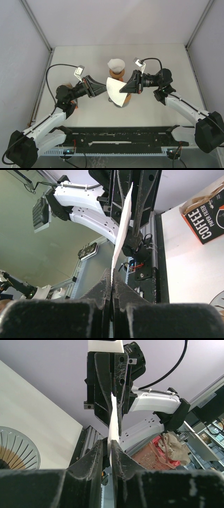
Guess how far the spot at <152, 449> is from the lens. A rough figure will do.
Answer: 0.84 m
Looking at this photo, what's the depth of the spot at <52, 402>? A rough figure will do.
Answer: 0.75 m
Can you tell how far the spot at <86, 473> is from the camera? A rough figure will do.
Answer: 0.07 m
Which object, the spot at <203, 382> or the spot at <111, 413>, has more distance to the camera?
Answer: the spot at <203, 382>
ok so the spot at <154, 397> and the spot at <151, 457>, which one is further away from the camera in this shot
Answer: the spot at <151, 457>
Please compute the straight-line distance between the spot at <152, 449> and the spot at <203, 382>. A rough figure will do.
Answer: 0.44 m
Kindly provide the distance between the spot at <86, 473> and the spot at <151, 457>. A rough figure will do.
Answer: 0.83 m
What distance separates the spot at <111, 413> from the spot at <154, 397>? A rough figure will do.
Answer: 0.26 m
